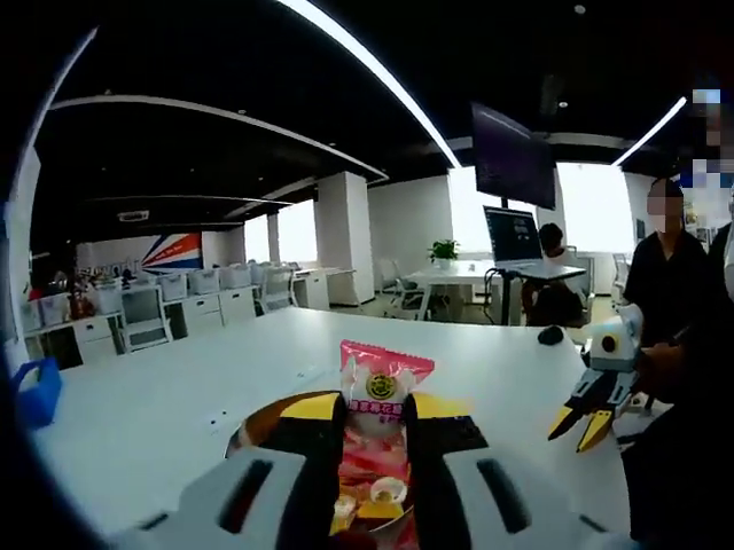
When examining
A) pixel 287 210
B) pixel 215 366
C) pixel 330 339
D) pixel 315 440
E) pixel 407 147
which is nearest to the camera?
pixel 315 440

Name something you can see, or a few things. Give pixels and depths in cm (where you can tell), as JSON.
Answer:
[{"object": "white table", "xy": [172, 401]}, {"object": "bowl", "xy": [255, 422], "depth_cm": 20.4}]

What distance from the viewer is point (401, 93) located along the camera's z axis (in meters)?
1.852

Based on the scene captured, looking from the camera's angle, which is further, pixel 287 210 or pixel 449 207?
pixel 287 210

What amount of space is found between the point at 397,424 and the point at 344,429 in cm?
2.5

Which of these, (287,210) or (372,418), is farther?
(287,210)

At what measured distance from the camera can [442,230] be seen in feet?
15.003

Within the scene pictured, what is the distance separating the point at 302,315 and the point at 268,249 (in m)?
4.969

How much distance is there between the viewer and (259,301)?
7.874ft

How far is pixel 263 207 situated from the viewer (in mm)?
5437

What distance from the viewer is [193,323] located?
170.9cm

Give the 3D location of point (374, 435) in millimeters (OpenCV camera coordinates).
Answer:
(0, 74, 97)

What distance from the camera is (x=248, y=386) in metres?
0.424

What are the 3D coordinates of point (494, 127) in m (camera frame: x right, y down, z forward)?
(0.444, -0.563, 0.686)

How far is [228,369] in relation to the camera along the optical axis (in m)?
0.494

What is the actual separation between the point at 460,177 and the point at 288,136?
3.232m

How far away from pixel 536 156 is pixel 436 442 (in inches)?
46.61

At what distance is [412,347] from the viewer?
0.619m
